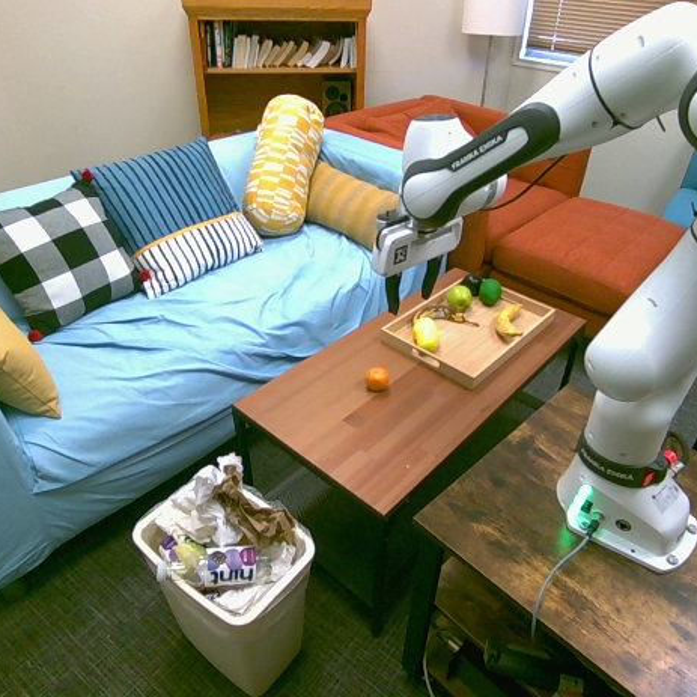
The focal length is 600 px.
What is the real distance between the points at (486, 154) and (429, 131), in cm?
16.9
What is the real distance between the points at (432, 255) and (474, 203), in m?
0.203
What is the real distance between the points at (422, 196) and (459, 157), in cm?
7.8
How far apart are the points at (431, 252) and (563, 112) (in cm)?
39.1
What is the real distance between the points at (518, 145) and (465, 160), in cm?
7.5
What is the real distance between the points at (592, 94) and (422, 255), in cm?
41.9
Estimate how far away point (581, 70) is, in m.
0.714
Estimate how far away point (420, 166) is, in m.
0.857
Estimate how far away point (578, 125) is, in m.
0.730
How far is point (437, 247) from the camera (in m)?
1.089
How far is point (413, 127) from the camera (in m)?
0.941
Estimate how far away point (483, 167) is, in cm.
79.4
